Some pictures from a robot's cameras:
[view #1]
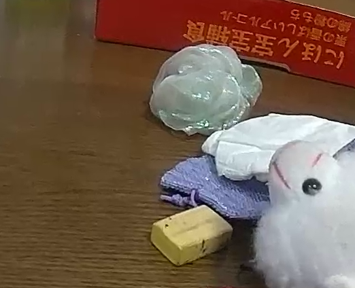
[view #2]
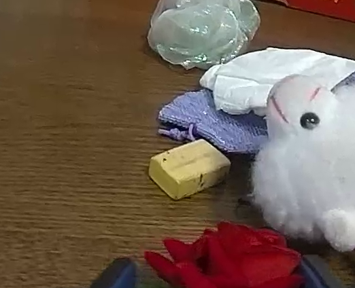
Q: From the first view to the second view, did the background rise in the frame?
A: Yes.
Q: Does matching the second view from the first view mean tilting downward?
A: Yes.
